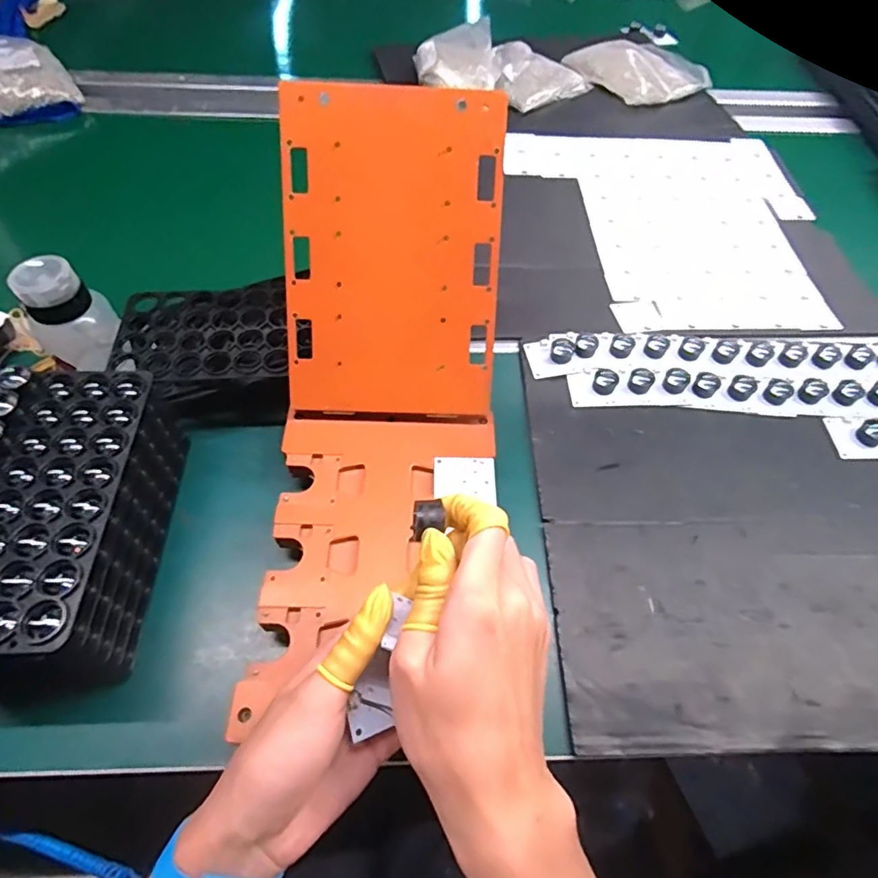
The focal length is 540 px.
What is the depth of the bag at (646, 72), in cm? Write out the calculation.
Edge pixels: (563, 57), (710, 88)
Actual size ≈ 23.3 cm
Size in the image = √((710 - 563)² + (88 - 57)²) = 150 px
Depth = focal length × actual size / size in the image = 540 × 23.3 / 150 = 83.9 cm
